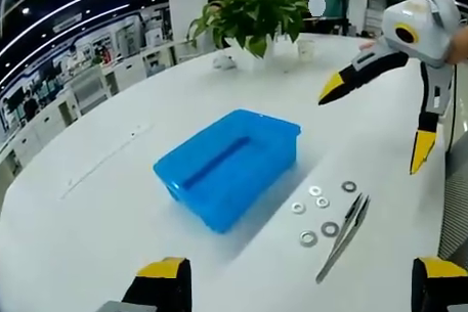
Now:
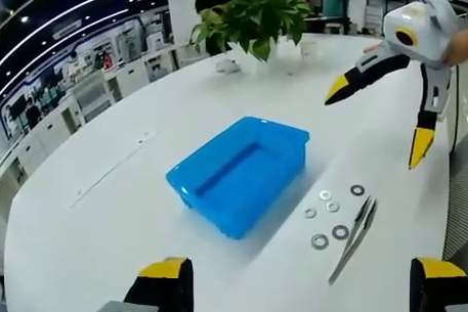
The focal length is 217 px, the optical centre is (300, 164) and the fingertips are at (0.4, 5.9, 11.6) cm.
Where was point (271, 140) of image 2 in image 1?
[262, 134]
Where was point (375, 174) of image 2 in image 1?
[369, 172]
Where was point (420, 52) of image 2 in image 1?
[420, 50]
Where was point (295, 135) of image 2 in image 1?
[286, 129]
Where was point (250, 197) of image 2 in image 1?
[235, 190]
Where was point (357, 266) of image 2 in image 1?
[347, 264]
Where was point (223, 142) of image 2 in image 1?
[213, 134]
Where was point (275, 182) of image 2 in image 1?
[264, 176]
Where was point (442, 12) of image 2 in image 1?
[445, 8]
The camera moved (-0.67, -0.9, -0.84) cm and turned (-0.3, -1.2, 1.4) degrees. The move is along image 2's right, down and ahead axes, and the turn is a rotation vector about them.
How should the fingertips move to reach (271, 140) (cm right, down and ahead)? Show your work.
Same point in image 1: (262, 134)
Lens distortion: small
With the camera's turn undone = (262, 134) rotated by (0.3, 1.2, -1.4) degrees = (266, 134)
Disparity in y = 134 - 140 = -6 px, too small to triangulate
Estimated depth ≈ 33.9 cm
Right of the camera = (x - centre x) × depth / focal length = (271 - 300) × 33.9 / 217 = -4.5 cm
Down from the camera = (y - centre y) × depth / focal length = (140 - 164) × 33.9 / 217 = -3.7 cm
Offset = (right, down, depth) - fingertips = (-4.5, -3.7, 33.9) - (0.4, 5.9, 11.6) = (-4.9, -9.6, 22.3) cm
Is that point where the fingertips would close? no
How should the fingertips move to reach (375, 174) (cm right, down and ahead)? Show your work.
Same point in image 1: (369, 172)
Lens distortion: small
With the camera's turn undone = (369, 172) rotated by (0.3, 1.2, -1.4) degrees = (374, 169)
Disparity in y = 169 - 174 = -5 px, too small to triangulate
Estimated depth ≈ 30.4 cm
Right of the camera ≈ 11.0 cm
Down from the camera ≈ 1.4 cm
Offset = (right, down, depth) - fingertips = (11.0, 1.4, 30.4) - (0.4, 5.9, 11.6) = (10.6, -4.5, 18.8) cm
Is that point where the fingertips would close? no
